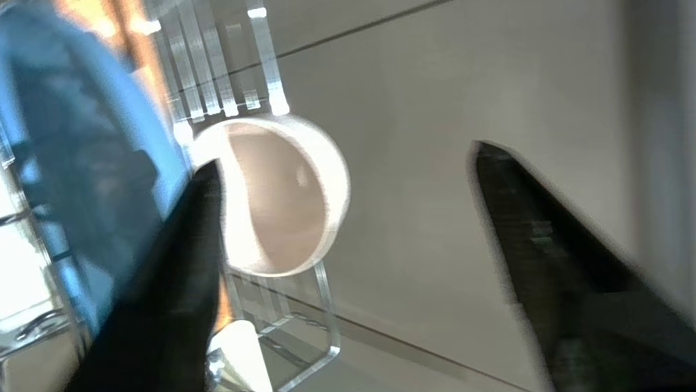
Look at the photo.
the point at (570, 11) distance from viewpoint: 28.2 cm
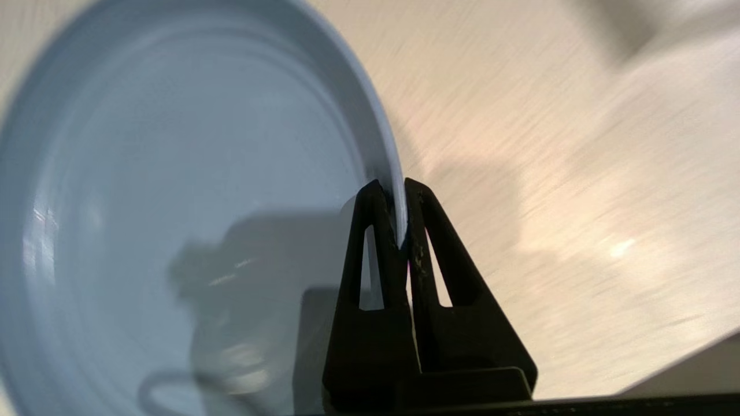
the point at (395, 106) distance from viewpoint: 22.6 cm
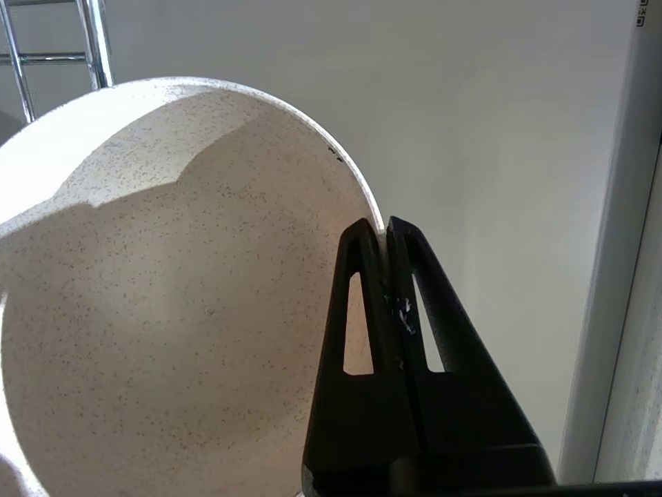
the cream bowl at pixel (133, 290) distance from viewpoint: 18.6 cm
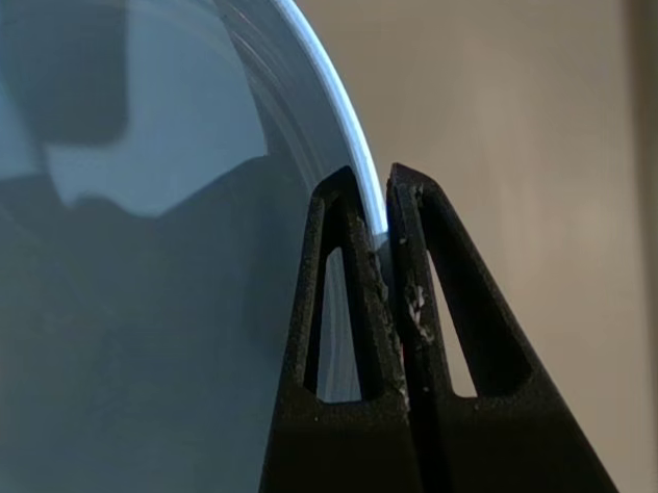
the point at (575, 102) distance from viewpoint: 29.2 cm
